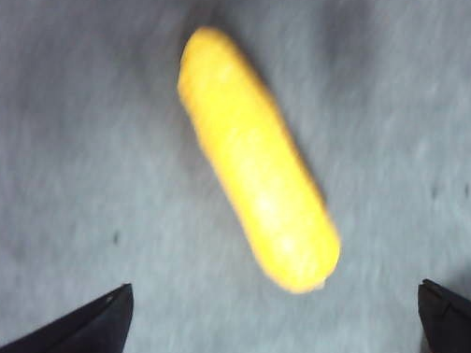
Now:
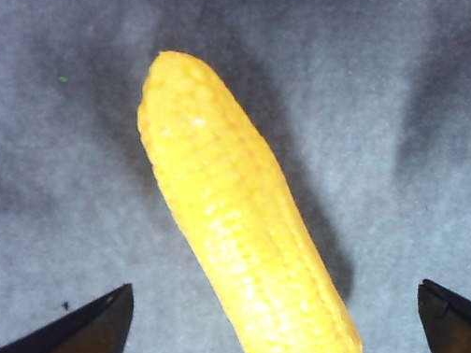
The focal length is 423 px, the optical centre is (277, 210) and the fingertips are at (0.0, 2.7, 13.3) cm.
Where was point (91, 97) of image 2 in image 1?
[137, 72]
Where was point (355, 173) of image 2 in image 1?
[320, 123]
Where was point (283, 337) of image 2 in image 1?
[287, 229]
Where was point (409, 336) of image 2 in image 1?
[370, 251]
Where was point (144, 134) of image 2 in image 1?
[185, 89]
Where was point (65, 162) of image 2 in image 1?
[119, 118]
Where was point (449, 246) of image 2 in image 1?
[390, 178]
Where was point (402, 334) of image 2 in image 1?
[364, 249]
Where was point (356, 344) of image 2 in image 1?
[335, 237]
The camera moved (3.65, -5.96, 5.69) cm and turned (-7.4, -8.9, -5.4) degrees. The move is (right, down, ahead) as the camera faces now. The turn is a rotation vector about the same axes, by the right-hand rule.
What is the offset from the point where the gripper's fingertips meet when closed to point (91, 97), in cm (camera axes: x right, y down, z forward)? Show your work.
Match in image 1: (137, 72)
Lens distortion: small
With the camera's turn undone = (137, 72) rotated by (7.4, 8.9, 5.4) degrees = (218, 5)
Disparity in x = 218 - 91 = 127 px
Pixels from centre = 218 - 277 = -59 px
Depth = (focal length * move right - pixels from centre * move ahead) / disparity = (423 * 3.65 - (-59) * 5.69) / 127 = (1543.95 - (-335.71)) / 127 = 1879.66 / 127 = 14.8 cm
Right of the camera = (x - centre x) * depth / focal length = (91 - 277) * 14.8 / 423 = -6.5 cm
Down from the camera = (y - centre y) * depth / focal length = (97 - 210) * 14.8 / 423 = -4.0 cm
From the fingertips = (right, down, depth) - fingertips = (-6.5, -4.0, 14.8) - (0.0, 2.7, 13.3) = (-6.5, -6.7, 1.5) cm
Between the fingers? no
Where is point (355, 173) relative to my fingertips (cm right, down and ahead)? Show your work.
Match in image 1: (320, 123)
Lens distortion: small
With the camera's turn undone = (320, 123) rotated by (7.4, 8.9, 5.4) degrees = (402, 69)
Disparity in y = 69 - 173 = -104 px
Pixels from centre = 69 - 210 = -141 px
Depth = (focal length * move down - pixels from centre * move ahead) / disparity = (423 * (-5.96) - (-141) * 5.69) / (-104) = (-2521.08 - (-802.29)) / (-104) = -1718.79 / (-104) = 16.5 cm
Right of the camera = (x - centre x) * depth / focal length = (355 - 277) * 16.5 / 423 = 3.0 cm
Down from the camera = (y - centre y) * depth / focal length = (173 - 210) * 16.5 / 423 = -1.4 cm
From the fingertips = (right, down, depth) - fingertips = (3.0, -1.4, 16.5) - (0.0, 2.7, 13.3) = (3.0, -4.1, 3.2) cm
Between the fingers? no
